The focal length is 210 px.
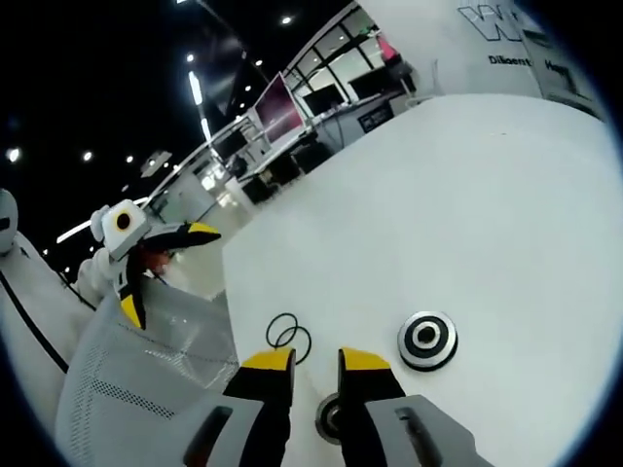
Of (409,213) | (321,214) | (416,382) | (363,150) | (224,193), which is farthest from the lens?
(224,193)

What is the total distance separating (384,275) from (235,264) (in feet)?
1.055

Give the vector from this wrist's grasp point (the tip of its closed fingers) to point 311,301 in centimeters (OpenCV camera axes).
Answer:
(-0.6, -0.3, 9.6)

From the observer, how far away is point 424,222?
210 millimetres

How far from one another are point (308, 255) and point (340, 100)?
2.790m

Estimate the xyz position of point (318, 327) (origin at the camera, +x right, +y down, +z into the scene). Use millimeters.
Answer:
(5, 78, 191)

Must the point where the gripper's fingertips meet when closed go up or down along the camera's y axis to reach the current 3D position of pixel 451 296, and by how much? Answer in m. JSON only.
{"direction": "up", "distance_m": 0.023}

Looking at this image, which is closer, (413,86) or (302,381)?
(302,381)

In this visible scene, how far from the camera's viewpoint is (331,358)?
0.159 meters

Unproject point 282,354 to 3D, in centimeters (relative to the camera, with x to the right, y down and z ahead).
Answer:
(-1.6, 5.5, 9.4)

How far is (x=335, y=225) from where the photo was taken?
1.012 ft

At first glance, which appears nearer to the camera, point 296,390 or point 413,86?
point 296,390

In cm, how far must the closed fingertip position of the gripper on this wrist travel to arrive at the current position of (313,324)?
7.3

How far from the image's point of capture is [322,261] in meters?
0.261

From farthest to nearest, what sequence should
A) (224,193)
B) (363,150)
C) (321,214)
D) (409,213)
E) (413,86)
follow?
(224,193), (413,86), (363,150), (321,214), (409,213)

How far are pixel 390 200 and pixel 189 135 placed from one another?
5165 millimetres

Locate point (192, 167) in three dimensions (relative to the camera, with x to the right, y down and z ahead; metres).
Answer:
(-3.144, -2.079, 4.358)

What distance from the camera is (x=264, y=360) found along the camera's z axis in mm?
88

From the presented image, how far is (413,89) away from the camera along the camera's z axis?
1.604 m

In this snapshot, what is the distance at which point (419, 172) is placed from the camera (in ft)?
0.946

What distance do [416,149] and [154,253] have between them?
20.40 inches

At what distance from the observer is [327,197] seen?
15.53 inches

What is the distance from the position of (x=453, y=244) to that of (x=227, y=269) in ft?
1.352

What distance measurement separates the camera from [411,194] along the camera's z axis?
259 millimetres

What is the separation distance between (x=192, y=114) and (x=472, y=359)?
4.783 meters

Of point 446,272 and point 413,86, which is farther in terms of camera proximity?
point 413,86

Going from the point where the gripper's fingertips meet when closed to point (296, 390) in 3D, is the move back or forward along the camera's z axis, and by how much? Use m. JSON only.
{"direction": "forward", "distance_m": 0.024}
